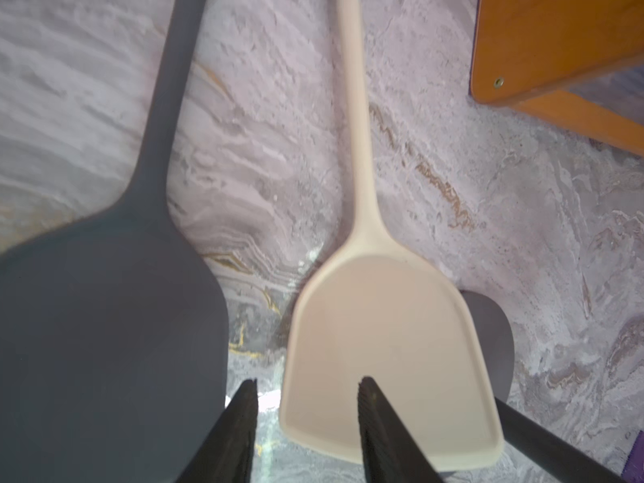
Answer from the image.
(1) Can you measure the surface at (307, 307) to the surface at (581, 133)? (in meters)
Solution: approximately 0.262 meters
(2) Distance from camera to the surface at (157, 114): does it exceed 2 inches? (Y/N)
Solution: Y
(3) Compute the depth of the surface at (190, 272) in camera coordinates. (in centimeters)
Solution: approximately 12.5 centimeters
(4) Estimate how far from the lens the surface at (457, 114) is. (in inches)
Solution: approximately 7.6 inches
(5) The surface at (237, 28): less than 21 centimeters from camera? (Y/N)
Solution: Y
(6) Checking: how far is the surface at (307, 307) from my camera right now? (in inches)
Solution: approximately 5.6 inches
